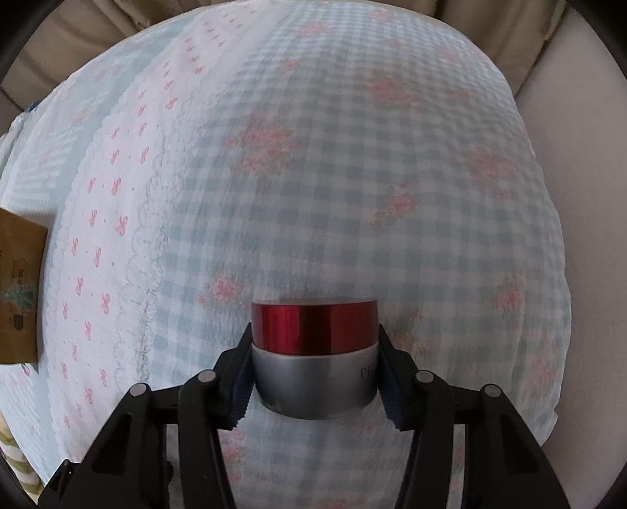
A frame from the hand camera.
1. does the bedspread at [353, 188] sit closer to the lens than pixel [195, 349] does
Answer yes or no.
no
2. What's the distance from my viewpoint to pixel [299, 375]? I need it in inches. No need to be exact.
About 3 inches from the camera.
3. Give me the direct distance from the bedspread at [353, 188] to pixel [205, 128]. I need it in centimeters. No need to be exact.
Straight line: 12 centimeters.
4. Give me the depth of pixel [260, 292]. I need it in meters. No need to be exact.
Depth: 0.13 meters.
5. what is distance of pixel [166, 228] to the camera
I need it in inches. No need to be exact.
It's roughly 5 inches from the lens.
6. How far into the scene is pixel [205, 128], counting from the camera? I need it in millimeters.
Close to 159 millimeters.
